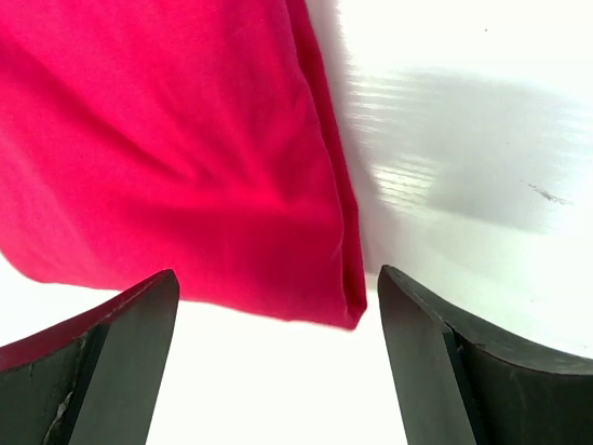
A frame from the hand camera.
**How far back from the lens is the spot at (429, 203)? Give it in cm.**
Depth: 17.4 centimetres.

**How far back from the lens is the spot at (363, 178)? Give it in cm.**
Depth: 18.1 centimetres.

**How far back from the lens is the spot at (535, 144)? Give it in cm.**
Depth: 14.8 centimetres.

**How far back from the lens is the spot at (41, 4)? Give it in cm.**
Depth: 19.2 centimetres.

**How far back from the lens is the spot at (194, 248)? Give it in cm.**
Depth: 20.6 centimetres.

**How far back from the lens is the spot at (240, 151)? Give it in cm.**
Depth: 17.9 centimetres.

